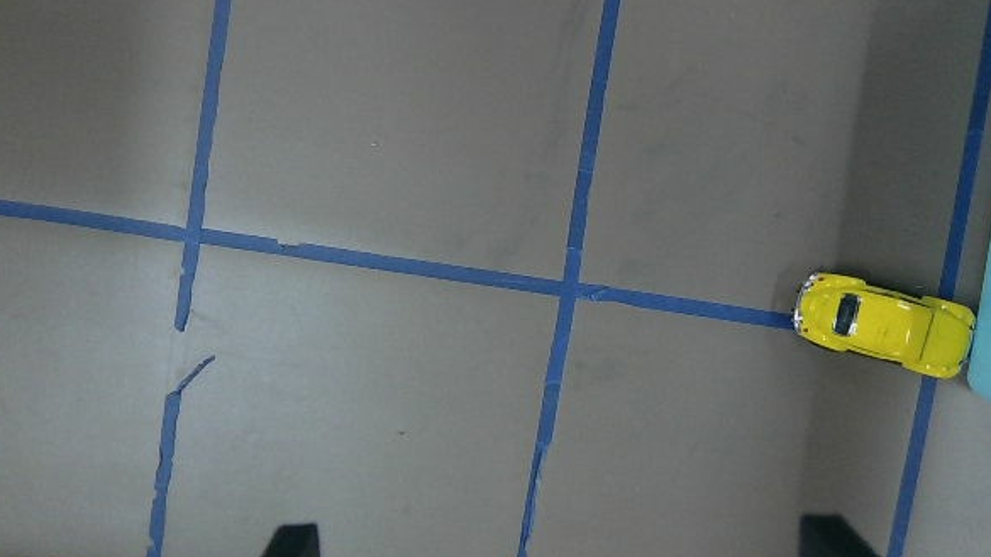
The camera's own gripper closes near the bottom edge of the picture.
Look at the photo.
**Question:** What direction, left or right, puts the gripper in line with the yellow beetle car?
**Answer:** Right!

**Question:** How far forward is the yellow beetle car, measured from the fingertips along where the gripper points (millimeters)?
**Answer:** Still 315 mm.

